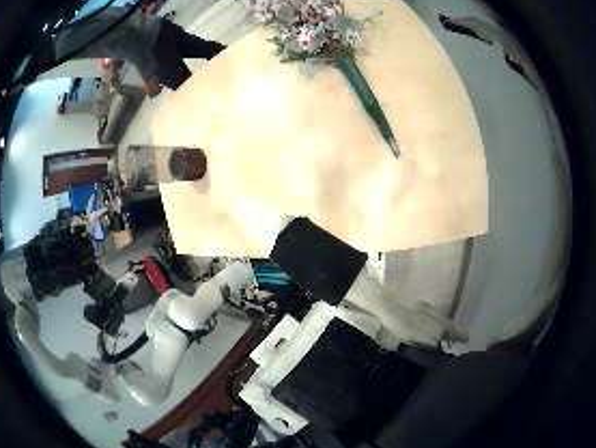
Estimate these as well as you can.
Report the depth value at the table at pixel [302, 160]. (Unit: centimetres) Number only. 39.2
Report the depth value at point [265, 173]. (Unit: centimetres) Number only. 43.0
Report the depth value at point [242, 283]. (Unit: centimetres) Number only. 57.7
